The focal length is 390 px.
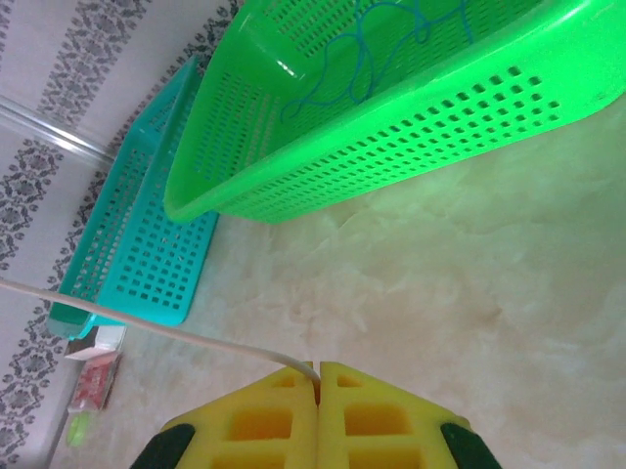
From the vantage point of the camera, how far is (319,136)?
184 mm

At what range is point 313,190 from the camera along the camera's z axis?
0.274 m

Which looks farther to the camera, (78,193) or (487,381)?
(78,193)

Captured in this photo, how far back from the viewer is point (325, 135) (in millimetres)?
181

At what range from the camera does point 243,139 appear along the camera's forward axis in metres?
0.405

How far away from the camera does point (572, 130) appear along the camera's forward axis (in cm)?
19.6

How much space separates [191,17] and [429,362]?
51.6 cm

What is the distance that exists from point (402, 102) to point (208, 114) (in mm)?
286

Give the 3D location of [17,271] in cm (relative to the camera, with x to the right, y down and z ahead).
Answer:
(-53.9, 5.9, 69.2)

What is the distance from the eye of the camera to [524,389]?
168mm

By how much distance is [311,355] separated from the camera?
27.4cm

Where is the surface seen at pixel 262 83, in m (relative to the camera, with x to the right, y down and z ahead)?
(-0.057, -0.175, 0.432)

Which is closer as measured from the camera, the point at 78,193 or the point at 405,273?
the point at 405,273

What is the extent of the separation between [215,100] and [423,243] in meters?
0.276

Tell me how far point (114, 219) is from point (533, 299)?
1.947 ft

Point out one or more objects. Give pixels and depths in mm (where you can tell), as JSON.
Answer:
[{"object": "bluish cable", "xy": [337, 72]}, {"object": "whitish cable", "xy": [195, 337]}, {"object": "green basket", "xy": [412, 136], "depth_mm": 200}]

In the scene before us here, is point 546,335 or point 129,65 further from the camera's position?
point 129,65

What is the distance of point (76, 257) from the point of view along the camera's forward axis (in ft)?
1.848
